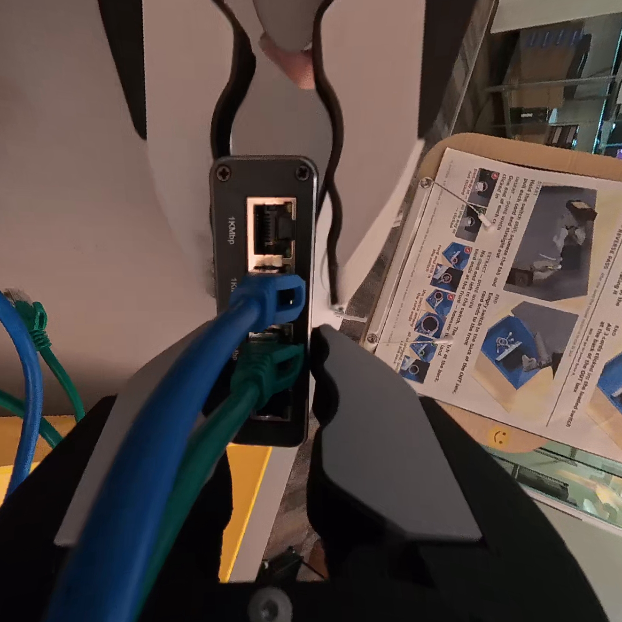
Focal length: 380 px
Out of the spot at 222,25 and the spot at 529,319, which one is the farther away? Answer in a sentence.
I think the spot at 529,319.
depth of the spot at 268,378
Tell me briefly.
Looks like 9.5 centimeters.
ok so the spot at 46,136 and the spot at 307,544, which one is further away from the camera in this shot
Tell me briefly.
Farther: the spot at 307,544
